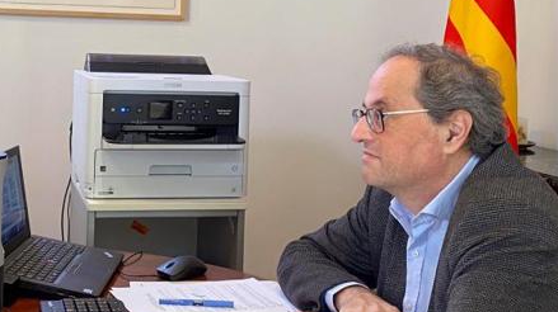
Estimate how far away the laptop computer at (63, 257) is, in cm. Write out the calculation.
Edge pixels: (5, 150), (118, 269)
True size across the view ≈ 34.5 cm
Apparent size = √((118 − 5)² + (269 − 150)²) = 164 px
Focal length ≈ 870 px
Depth = focal length × true size / apparent size = 870 × 34.5 / 164 = 183.0 cm
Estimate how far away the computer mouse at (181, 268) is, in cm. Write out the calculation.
Edge pixels: (156, 269), (207, 267)
True size across the view ≈ 11.1 cm
Apparent size = √((207 − 156)² + (269 − 267)²) = 51 px
Depth = focal length × true size / apparent size = 870 × 11.1 / 51 = 189.4 cm
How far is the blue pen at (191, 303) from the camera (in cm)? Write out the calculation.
Edge pixels: (158, 301), (233, 304)
True size across the view ≈ 14.2 cm
Apparent size = √((233 − 158)² + (304 − 301)²) = 75 px
Depth = focal length × true size / apparent size = 870 × 14.2 / 75 = 164.7 cm
